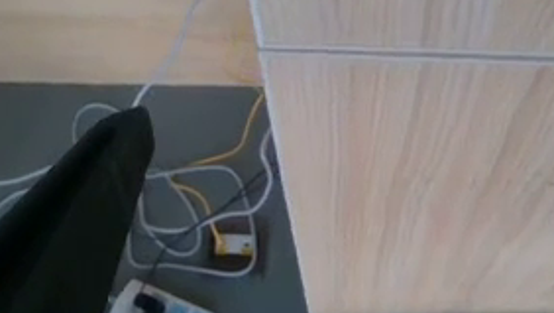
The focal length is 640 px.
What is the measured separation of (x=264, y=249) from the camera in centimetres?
108.3

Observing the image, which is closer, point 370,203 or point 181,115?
point 370,203

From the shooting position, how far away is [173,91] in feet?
3.952

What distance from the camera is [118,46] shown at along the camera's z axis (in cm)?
113.0

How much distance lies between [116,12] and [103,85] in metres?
0.212

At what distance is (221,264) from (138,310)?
5.50 inches

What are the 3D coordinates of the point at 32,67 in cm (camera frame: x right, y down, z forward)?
(-42.1, -15.6, 121.6)

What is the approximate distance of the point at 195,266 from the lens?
1077mm

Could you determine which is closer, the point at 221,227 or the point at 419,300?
the point at 419,300

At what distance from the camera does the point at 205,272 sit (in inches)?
42.29

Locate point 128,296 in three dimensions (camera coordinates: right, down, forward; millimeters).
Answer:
(-221, 213, 1047)

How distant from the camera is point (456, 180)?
507mm

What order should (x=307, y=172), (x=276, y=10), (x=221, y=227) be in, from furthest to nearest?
(x=221, y=227) > (x=307, y=172) > (x=276, y=10)

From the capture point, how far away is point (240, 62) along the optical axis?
3.730ft

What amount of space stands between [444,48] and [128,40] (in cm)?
83.7

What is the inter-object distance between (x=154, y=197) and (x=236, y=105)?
0.695 feet

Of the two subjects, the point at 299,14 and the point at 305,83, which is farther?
the point at 305,83

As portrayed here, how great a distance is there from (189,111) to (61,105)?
0.751ft

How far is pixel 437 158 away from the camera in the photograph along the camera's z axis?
475mm

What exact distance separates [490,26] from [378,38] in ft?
0.198

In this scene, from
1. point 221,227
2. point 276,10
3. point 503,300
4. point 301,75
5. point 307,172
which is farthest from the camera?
point 221,227

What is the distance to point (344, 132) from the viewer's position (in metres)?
0.455

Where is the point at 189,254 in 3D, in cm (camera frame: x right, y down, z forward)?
(-13.5, 15.7, 108.4)
